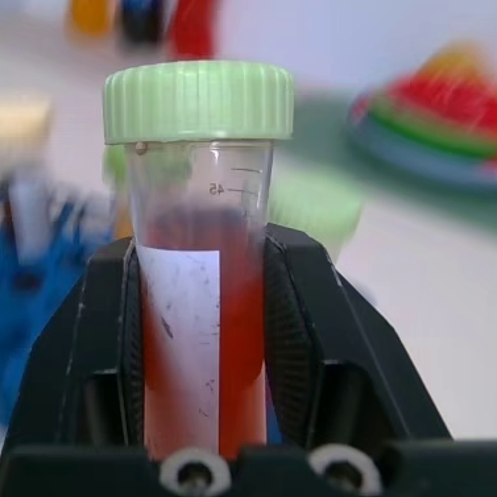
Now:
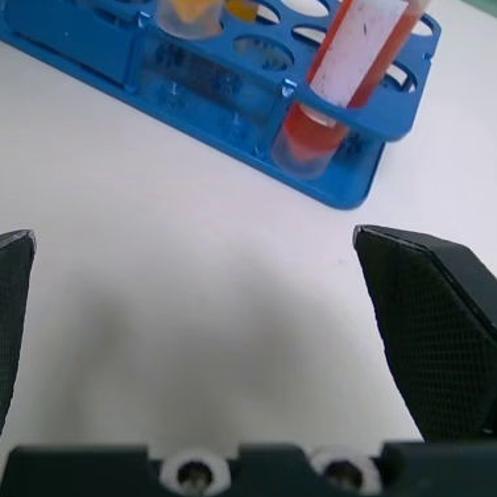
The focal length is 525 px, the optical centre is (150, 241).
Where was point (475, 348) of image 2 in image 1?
on the gripper
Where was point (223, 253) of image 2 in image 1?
out of view
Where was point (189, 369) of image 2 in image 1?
out of view
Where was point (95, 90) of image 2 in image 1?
out of view
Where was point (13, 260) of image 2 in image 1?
on the gripper
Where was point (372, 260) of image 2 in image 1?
on the gripper
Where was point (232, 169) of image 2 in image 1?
out of view
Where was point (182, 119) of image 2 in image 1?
hidden
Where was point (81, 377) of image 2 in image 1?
out of view
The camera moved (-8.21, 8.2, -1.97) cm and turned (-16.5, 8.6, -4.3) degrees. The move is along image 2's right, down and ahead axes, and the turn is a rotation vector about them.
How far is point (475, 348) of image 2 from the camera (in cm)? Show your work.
Match in image 1: it moves with the camera, so can't triangulate
Estimated depth ≈ 6.6 cm
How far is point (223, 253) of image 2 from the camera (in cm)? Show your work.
Match in image 1: out of view, so can't triangulate
Estimated depth ≈ 20.4 cm
